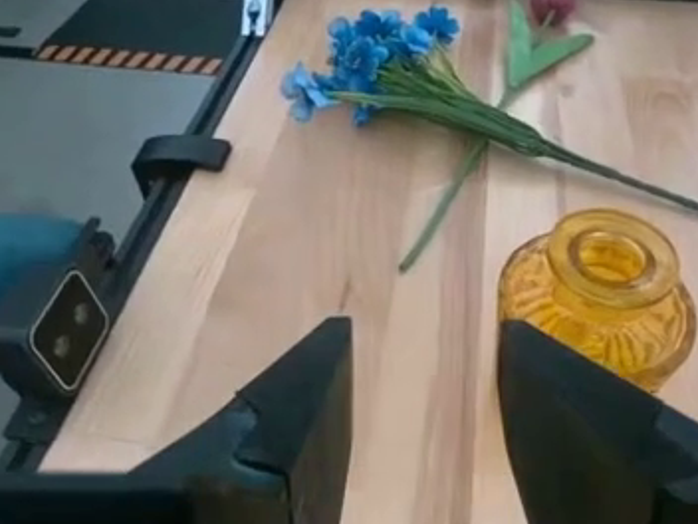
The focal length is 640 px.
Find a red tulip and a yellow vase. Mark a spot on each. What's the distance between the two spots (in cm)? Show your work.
Red tulip: at (552, 4), depth: about 51.3 cm
Yellow vase: at (591, 286), depth: about 21.7 cm
Gap in the image plane: about 21.2 cm
Depth gap = 51.3 - 21.7 = 29.6 cm
Straight-line distance = sqrt(gap in the image plane^2 + depth gap^2) = sqrt(21.2^2 + 29.6^2) = 36.4 cm
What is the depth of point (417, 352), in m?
0.31
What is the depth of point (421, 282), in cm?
34.3
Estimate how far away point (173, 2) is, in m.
2.27
